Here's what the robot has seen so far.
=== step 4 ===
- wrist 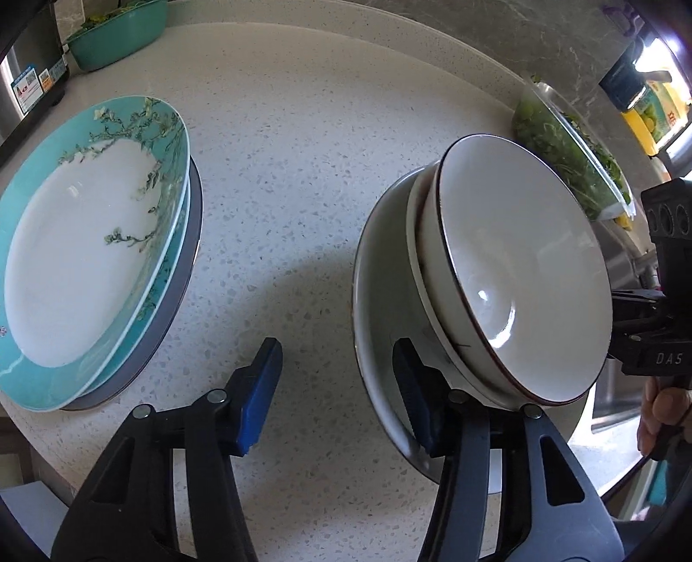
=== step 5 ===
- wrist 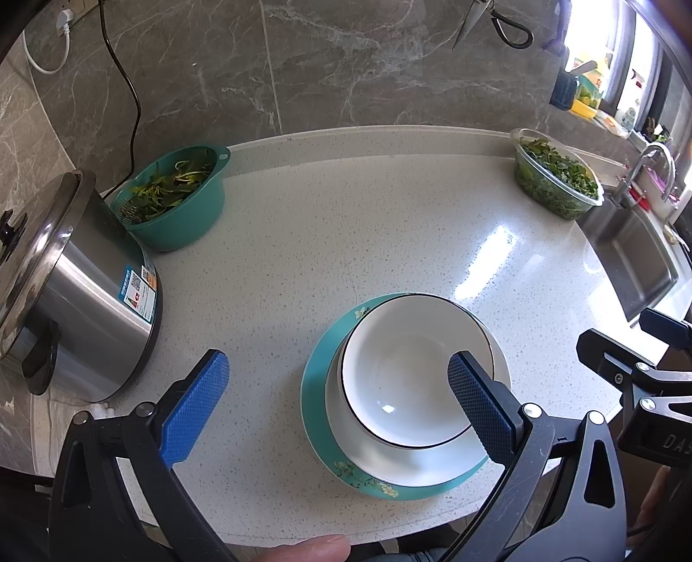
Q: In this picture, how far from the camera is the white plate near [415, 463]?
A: 0.133 metres.
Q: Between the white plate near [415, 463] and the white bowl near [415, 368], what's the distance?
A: 0.067 metres.
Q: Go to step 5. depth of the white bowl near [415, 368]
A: 0.172 metres.
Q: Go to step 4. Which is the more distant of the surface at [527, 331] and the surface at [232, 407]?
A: The surface at [527, 331].
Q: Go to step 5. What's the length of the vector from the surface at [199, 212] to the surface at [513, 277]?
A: 0.425 metres.
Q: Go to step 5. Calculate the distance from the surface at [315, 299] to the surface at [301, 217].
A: 0.135 metres.
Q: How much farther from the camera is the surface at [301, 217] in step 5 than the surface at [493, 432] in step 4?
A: 0.296 metres.
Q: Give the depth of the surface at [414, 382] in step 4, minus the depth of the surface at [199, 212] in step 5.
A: -0.224 metres.
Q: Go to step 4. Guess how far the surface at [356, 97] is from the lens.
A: 0.214 metres.
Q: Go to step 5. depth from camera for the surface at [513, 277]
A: 0.298 metres.
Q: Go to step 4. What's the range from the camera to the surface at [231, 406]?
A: 0.072 metres.
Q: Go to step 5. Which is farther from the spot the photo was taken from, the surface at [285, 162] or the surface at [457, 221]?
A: The surface at [285, 162].
